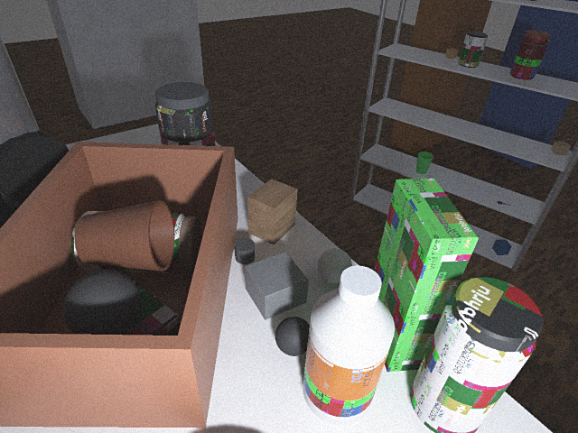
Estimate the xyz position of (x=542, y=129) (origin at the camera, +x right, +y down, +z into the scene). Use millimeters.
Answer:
(1414, -486, 2213)

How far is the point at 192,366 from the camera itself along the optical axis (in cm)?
29.6

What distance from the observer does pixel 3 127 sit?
0.472 metres

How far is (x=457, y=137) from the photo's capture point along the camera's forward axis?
154.8 centimetres

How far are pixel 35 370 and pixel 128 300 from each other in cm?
8.7

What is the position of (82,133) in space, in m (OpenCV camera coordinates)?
(-1.274, -0.516, 2.481)

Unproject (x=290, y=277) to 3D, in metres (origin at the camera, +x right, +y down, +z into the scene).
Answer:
(0.002, 0.069, 0.450)

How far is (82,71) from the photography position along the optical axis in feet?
7.619

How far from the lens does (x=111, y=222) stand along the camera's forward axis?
1.289ft

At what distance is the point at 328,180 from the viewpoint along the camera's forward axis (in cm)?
215.8

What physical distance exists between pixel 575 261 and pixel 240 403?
1.869 meters

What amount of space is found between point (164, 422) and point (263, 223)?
0.873 feet

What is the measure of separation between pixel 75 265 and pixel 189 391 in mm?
268

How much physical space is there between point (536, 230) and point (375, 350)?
1511 mm

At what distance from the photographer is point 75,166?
0.489m

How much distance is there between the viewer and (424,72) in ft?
7.073

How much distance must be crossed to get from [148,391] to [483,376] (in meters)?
0.256

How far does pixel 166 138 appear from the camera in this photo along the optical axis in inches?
23.14
